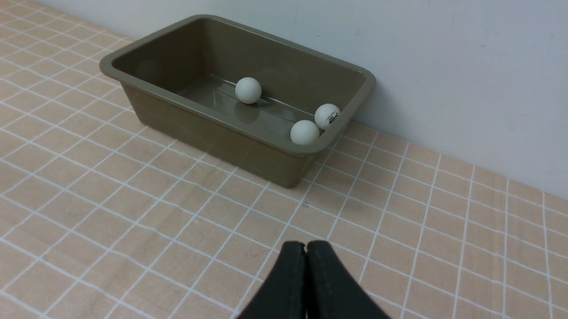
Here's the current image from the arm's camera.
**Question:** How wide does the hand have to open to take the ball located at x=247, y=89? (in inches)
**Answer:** 1.6 inches

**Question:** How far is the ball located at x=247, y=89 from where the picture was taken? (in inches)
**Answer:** 23.6 inches

